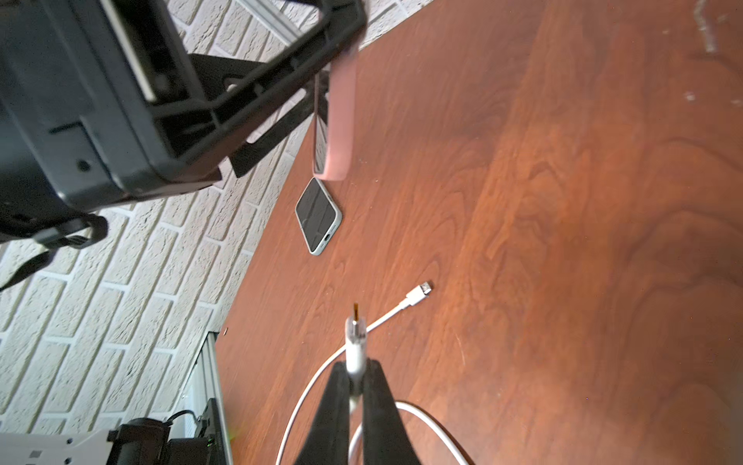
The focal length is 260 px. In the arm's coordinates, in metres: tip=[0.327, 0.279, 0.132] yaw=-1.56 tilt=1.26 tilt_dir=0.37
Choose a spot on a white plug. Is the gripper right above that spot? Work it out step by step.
White plug: pixel (356, 342)
Where the gripper would land: (501, 402)
Gap right in the picture ≈ 0.013 m (as if seen from straight overhead; perspective puts the point's pixel left of the landing spot)
Gap up in the picture ≈ 0.006 m
Picture right, in the arm's axes = (cos(yaw), sin(yaw)) = (cos(-1.56), sin(-1.56)) = (0.011, -1.000)
Picture up, in the arm's axes = (-sin(yaw), cos(yaw)) = (1.000, 0.011)
Move = gap right * picture right + gap up * picture up = 0.013 * (0.011, -1.000) + 0.006 * (1.000, 0.011) = (0.006, -0.013) m
New position = tip + move = (0.327, 0.279) + (0.006, -0.013) = (0.333, 0.266) m
Length of the move = sqrt(0.006^2 + (-0.013)^2) = 0.014 m
Lined up (within 0.02 m)? 0.014 < 0.02, so yes
